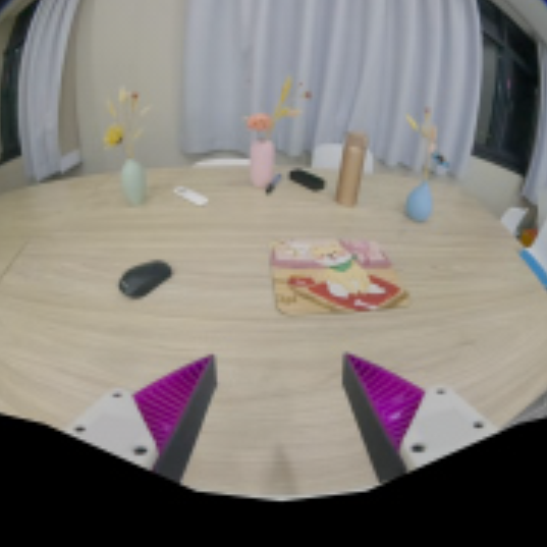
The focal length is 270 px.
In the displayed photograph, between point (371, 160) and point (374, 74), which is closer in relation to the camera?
point (374, 74)

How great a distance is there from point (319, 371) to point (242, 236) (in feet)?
1.137

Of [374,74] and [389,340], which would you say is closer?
[389,340]

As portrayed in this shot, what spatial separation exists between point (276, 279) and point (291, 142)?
0.946 m

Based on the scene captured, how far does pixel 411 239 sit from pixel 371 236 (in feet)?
0.387

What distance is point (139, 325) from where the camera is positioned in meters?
0.390

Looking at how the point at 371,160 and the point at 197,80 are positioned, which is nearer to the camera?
the point at 197,80

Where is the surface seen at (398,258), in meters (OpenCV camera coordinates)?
(0.287, -0.033, 0.567)

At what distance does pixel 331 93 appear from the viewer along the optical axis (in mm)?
1041

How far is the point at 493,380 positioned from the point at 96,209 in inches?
41.93

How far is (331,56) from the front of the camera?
2.970ft

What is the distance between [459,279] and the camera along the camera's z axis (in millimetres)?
524

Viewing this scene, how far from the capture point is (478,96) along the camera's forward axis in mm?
942

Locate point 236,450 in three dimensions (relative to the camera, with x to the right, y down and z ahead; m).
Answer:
(-0.045, 0.213, 0.265)

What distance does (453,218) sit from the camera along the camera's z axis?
0.762m

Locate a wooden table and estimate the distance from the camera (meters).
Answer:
(62, 301), 0.400 meters

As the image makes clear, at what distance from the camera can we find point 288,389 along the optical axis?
0.334 m

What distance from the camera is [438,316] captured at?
1.440 ft
